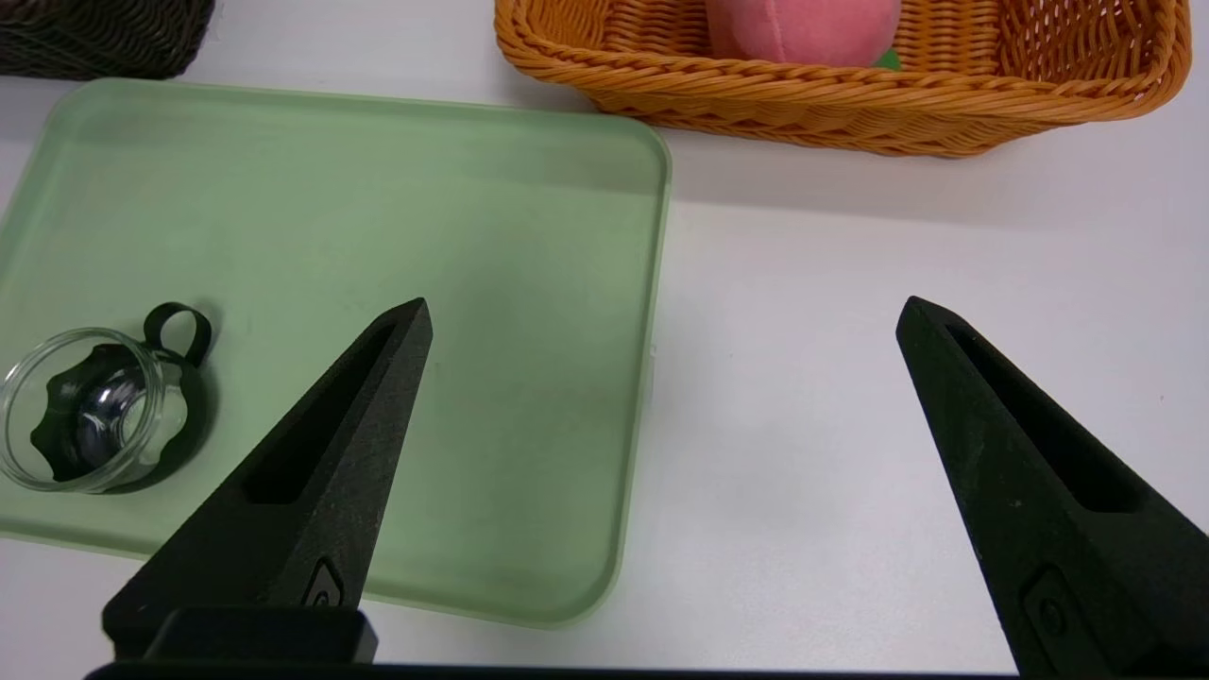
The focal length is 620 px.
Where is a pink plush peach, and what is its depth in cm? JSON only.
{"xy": [795, 31], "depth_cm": 25.9}
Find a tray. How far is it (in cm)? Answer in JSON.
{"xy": [287, 209], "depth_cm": 35.7}
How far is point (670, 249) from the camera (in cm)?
33.6
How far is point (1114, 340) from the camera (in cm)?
30.6
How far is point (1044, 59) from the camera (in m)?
0.309
